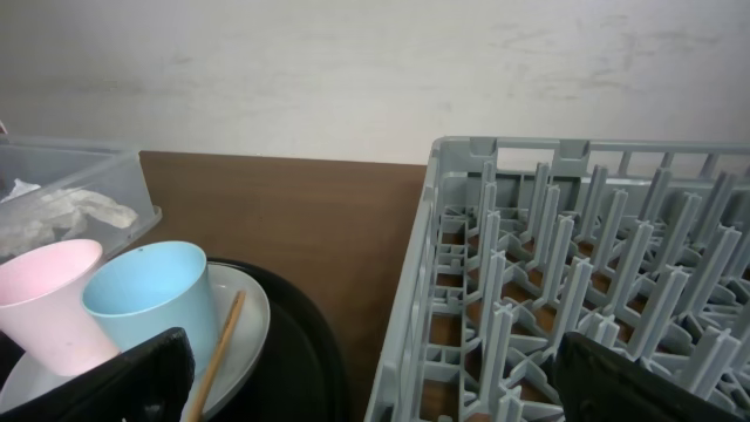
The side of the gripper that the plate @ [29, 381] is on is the left.
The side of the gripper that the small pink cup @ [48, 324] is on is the left.
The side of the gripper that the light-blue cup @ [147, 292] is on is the left.
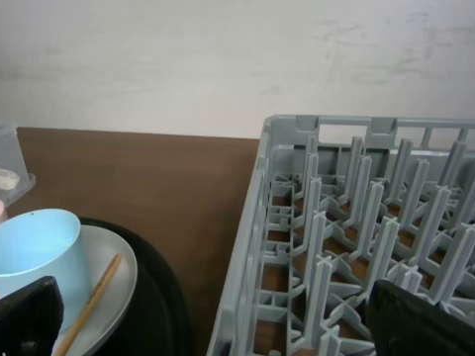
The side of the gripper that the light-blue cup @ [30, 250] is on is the left.
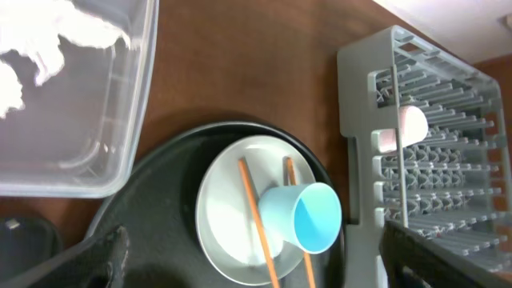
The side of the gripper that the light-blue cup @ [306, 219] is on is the right.
